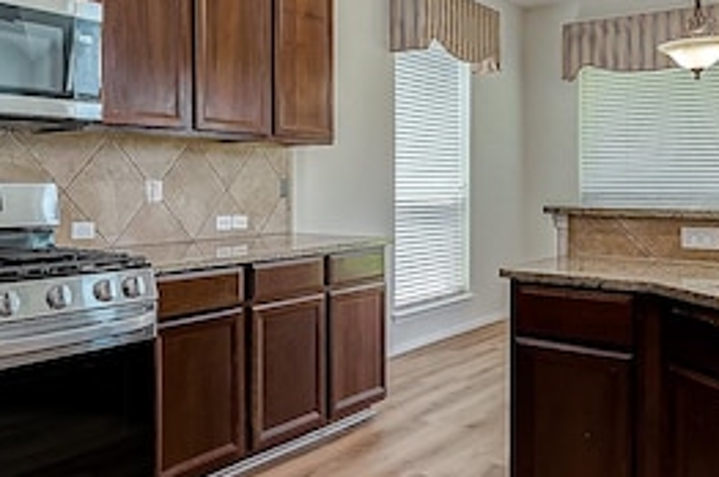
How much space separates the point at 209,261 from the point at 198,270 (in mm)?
70

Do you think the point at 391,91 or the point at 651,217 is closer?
the point at 651,217

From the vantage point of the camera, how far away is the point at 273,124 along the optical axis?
3692 millimetres

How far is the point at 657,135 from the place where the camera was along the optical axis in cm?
670

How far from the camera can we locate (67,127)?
2.68 metres

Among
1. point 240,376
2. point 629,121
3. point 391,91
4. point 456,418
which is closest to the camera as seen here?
point 240,376

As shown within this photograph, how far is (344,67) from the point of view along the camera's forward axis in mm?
4777

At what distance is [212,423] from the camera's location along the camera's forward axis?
310cm

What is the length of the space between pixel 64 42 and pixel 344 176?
2495 millimetres

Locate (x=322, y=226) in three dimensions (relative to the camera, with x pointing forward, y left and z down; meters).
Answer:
(4.67, 0.25, -0.08)

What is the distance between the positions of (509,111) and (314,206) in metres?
2.91

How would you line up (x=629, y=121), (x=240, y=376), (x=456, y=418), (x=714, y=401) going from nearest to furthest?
(x=714, y=401), (x=240, y=376), (x=456, y=418), (x=629, y=121)

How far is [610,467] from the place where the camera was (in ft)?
8.87

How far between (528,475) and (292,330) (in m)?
1.11

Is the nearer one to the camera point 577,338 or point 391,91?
point 577,338

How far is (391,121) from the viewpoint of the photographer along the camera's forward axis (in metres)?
5.26

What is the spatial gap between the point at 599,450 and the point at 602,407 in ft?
0.46

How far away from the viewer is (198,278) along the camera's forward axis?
117 inches

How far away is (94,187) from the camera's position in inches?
124

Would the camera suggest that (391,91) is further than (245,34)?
Yes

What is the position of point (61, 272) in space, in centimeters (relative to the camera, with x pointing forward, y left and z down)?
(228, 90, 11)

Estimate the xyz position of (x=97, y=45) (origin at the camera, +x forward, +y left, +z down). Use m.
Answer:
(2.65, 0.93, -0.69)

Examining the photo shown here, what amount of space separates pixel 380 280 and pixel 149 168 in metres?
1.33
